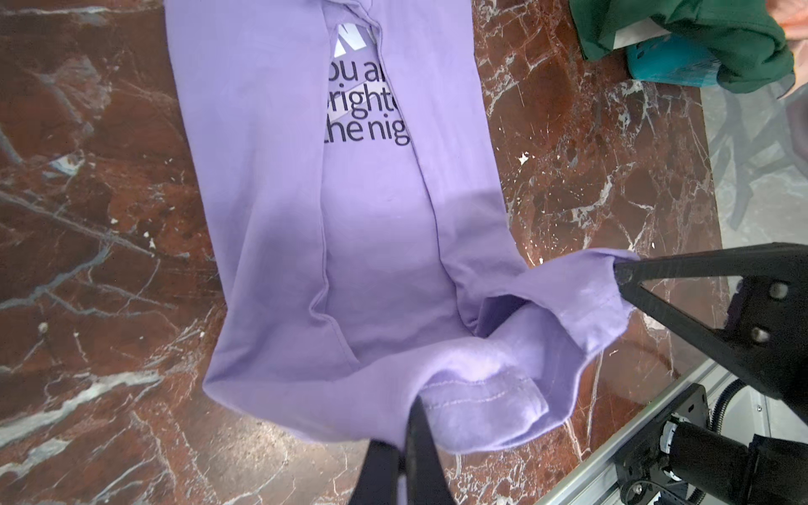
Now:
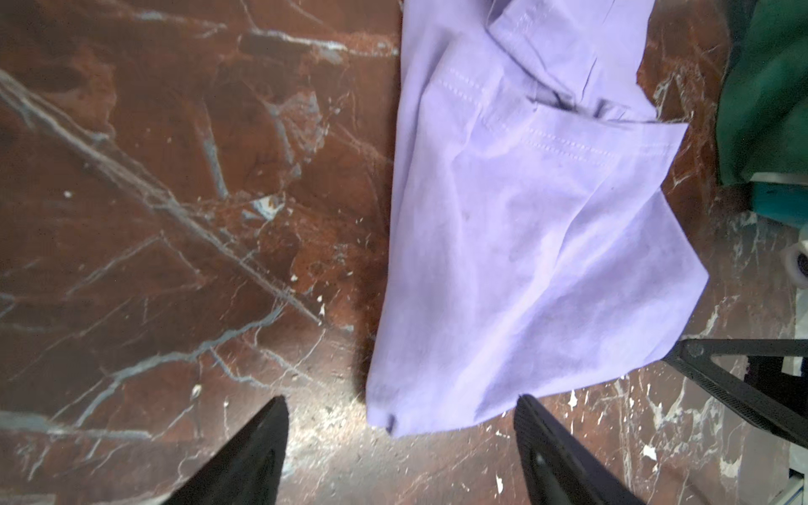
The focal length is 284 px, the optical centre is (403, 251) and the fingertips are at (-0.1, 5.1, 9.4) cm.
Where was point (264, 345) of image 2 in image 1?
[99, 281]
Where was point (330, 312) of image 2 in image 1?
[161, 244]
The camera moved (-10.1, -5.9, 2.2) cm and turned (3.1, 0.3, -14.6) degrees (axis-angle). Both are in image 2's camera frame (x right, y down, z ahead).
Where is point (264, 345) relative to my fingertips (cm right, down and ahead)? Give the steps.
Same point in image 1: (99, 281)
Lens distortion: small
Corrected for the turn = (99, 281) rotated by (-3.1, -0.3, 14.6) degrees = (96, 218)
Disparity in x = 96 - 264 = -168 px
Pixels from centre = 96 - 403 = -307 px
Depth = (focal length * move right - pixels from centre * move ahead) / disparity = (284 * (-10.1) - (-307) * 2.2) / (-168) = (-2868.4 - (-675.4)) / (-168) = -2193 / (-168) = 13.1 cm
Right of the camera ~ -6.4 cm
Down from the camera ~ 4.0 cm
Offset = (right, down, depth) - fingertips = (-6.4, 4.0, 13.1) - (-0.1, 5.1, 9.4) = (-6.3, -1.1, 3.7) cm
Is that point where the fingertips would close? no
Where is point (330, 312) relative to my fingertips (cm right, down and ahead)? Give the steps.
Same point in image 1: (161, 244)
Lens distortion: small
Corrected for the turn = (161, 244) rotated by (-3.1, -0.3, 14.6) degrees = (167, 198)
Disparity in x = 167 - 330 = -163 px
Pixels from centre = 167 - 403 = -236 px
Depth = (focal length * move right - pixels from centre * move ahead) / disparity = (284 * (-10.1) - (-236) * 2.2) / (-163) = (-2868.4 - (-519.2)) / (-163) = -2349.2 / (-163) = 14.4 cm
Right of the camera ~ -3.7 cm
Down from the camera ~ 2.9 cm
Offset = (right, down, depth) - fingertips = (-3.7, 2.9, 14.4) - (-0.1, 5.1, 9.4) = (-3.6, -2.2, 5.0) cm
Is that point where the fingertips would close? no
